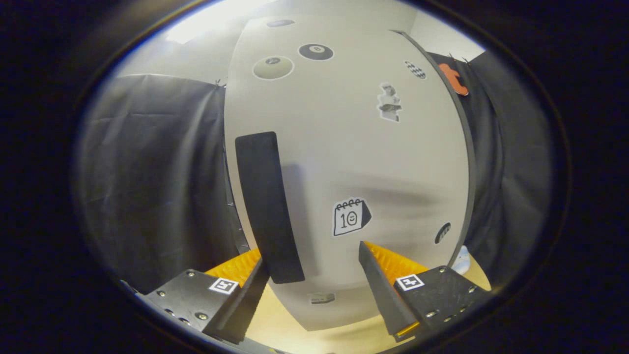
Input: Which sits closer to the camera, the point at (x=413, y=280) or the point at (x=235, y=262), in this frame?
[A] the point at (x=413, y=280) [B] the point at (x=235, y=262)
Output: [A]
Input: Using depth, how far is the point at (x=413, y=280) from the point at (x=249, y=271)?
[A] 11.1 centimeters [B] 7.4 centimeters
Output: [A]
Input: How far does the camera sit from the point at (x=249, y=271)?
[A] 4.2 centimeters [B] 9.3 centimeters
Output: [B]
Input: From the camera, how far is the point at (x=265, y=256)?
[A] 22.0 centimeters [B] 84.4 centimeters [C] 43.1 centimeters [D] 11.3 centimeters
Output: [D]
